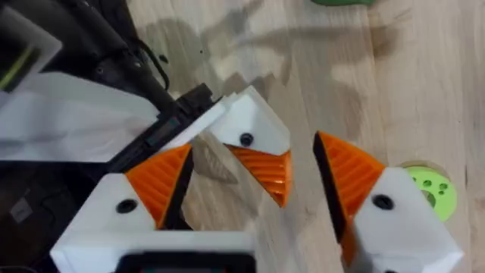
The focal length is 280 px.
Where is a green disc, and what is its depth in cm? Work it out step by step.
Pixel: (431, 190)
Opposite edges: (420, 165), (453, 211)
Apparent size = √((453 − 420)² + (211 − 165)²) = 57 px
Actual size ≈ 7.3 cm
Distance from the camera = focal length × actual size / apparent size = 280 × 7.3 / 57 = 35.9 cm
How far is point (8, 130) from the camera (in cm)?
13.3
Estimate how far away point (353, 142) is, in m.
0.370
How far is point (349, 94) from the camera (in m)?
0.353
